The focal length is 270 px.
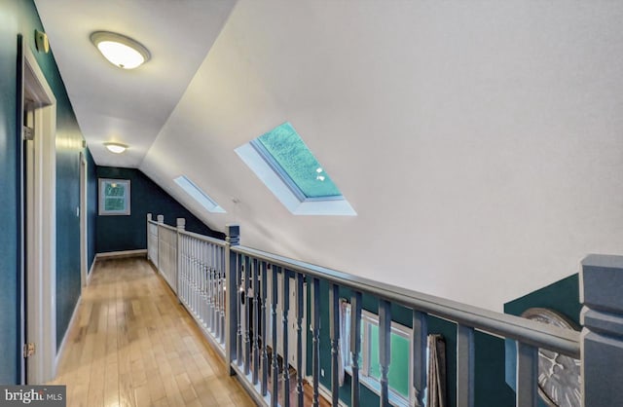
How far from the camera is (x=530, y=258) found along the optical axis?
4.83ft

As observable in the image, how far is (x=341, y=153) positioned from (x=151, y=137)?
3681 mm

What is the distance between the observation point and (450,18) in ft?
3.54

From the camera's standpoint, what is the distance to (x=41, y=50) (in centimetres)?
166

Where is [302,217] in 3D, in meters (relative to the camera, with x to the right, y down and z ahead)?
(-0.12, 0.18, 3.38)

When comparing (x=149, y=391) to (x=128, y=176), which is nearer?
(x=149, y=391)

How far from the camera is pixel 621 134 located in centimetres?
95

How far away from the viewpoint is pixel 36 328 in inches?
66.0

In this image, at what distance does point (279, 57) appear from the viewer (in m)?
1.68

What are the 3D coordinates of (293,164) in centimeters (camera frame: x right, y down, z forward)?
(-21, -46, 312)

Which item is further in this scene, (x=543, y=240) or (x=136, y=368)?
(x=136, y=368)

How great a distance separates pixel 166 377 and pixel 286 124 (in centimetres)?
218

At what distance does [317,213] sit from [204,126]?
163 centimetres

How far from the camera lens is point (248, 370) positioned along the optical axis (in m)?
1.72

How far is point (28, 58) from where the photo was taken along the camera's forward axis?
56.1 inches

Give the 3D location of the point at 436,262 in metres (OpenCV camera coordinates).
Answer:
(0.97, 0.46, 2.06)

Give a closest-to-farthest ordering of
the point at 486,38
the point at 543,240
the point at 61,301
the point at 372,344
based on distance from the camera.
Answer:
the point at 486,38 → the point at 543,240 → the point at 61,301 → the point at 372,344

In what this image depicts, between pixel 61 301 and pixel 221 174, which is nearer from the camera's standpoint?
pixel 61 301

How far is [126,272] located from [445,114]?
5794 millimetres

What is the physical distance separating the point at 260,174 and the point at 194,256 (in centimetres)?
121

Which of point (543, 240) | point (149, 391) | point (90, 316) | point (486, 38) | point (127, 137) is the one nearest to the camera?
point (486, 38)

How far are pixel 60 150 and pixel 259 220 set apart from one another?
2627 millimetres

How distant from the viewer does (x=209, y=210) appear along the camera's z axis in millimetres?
6594
